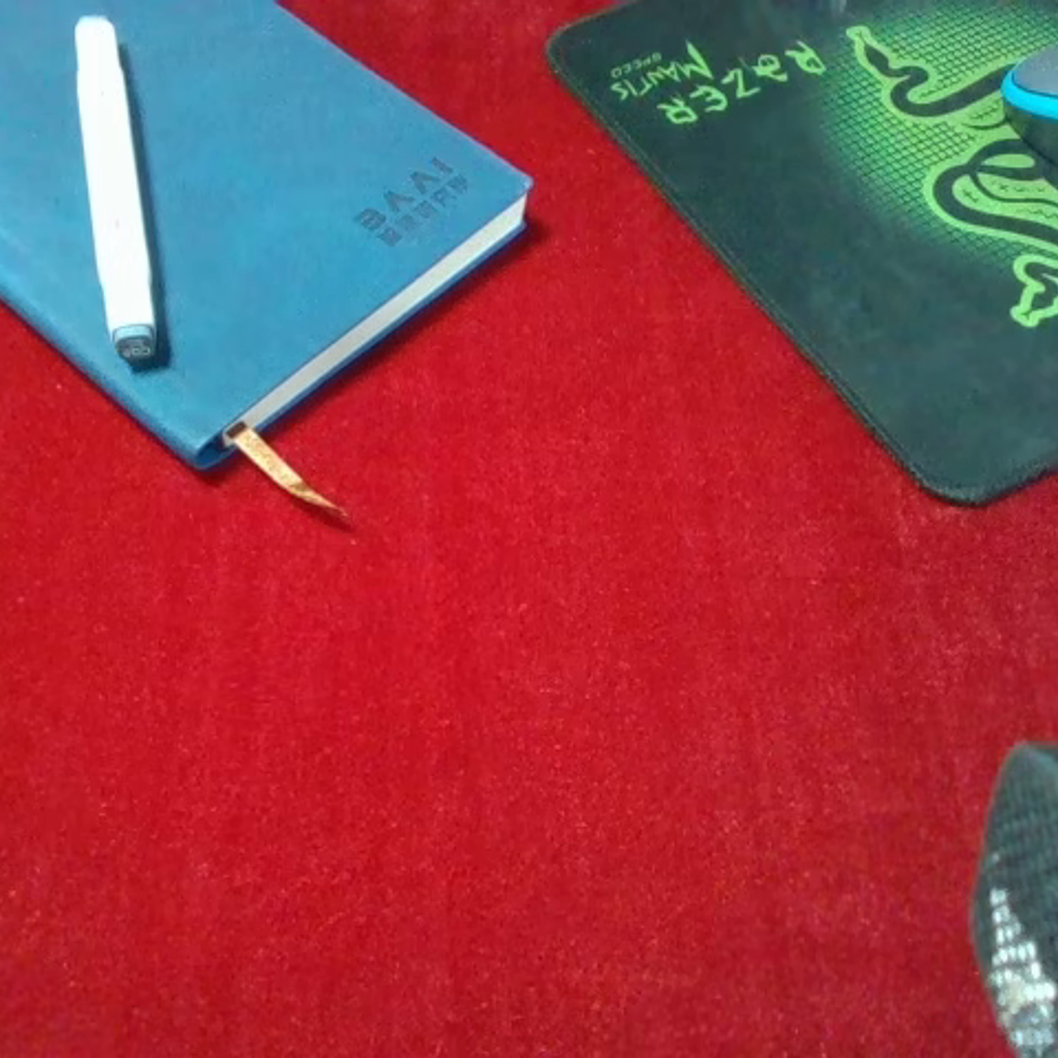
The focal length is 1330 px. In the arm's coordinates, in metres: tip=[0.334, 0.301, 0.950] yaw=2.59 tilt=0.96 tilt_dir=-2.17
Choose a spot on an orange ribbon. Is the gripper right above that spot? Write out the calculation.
Orange ribbon: at (292, 468)
Where the gripper would land: below the image
Gap right in the image ≈ -0.011 m
Gap up in the image ≈ 0.194 m
Image right, in the arm's axes = (cos(yaw), sin(yaw)) = (cos(2.59), sin(2.59)) = (-0.852, 0.524)
Image up, in the arm's axes = (-sin(yaw), cos(yaw)) = (-0.524, -0.852)
Move = gap right × image right + gap up × image up = -0.011 × (-0.852, 0.524) + 0.194 × (-0.524, -0.852) = (-0.092, -0.171) m
Target = tip + move = (0.334, 0.301) + (-0.092, -0.171) = (0.242, 0.130) m
Distance to move = √((-0.092)² + (-0.171)²) = 0.194 m
Lined up (within 0.02 m)? 0.194 ≥ 0.02, so no
